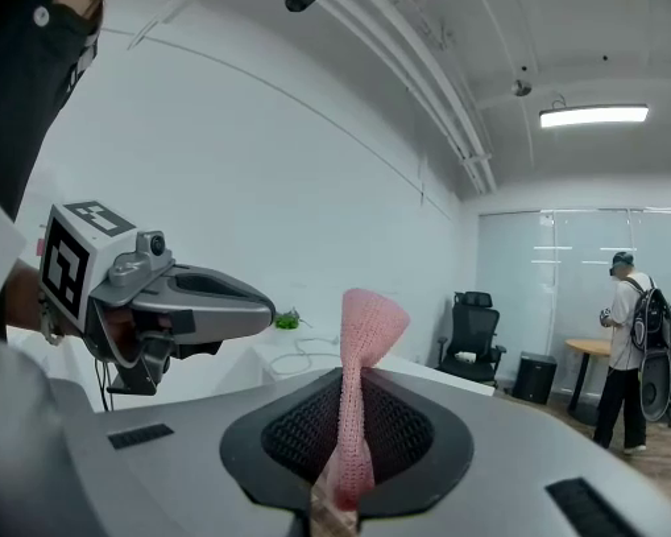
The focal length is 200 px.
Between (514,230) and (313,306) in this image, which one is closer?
(313,306)

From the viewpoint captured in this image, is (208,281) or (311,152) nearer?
(208,281)

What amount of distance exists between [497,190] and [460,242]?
3.433ft

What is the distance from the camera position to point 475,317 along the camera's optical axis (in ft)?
6.411

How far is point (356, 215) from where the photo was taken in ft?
4.507

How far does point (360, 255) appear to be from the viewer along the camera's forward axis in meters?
1.401

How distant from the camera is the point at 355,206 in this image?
1.362 meters

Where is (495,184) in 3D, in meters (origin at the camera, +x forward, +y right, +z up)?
(2.326, 2.363, 1.303)

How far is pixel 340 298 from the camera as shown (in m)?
1.291

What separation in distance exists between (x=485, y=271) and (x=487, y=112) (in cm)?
232.3

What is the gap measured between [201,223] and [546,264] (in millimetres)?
3561

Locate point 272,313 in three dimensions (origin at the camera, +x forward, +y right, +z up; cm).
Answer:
(15.2, -4.9, -3.4)

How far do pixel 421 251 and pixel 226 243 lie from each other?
178.1 cm

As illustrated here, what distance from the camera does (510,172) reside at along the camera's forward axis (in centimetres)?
225.5

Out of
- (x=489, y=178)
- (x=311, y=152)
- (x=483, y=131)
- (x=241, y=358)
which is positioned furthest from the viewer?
(x=489, y=178)

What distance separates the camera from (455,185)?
106.78 inches

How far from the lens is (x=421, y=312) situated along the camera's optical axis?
2.017 metres

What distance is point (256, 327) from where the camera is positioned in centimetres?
14.3

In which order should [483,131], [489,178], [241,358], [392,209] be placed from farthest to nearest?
1. [489,178]
2. [483,131]
3. [392,209]
4. [241,358]

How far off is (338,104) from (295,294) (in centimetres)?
135.3

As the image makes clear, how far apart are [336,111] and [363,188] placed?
0.592 meters

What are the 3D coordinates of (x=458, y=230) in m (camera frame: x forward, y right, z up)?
(2.747, 1.902, 0.612)
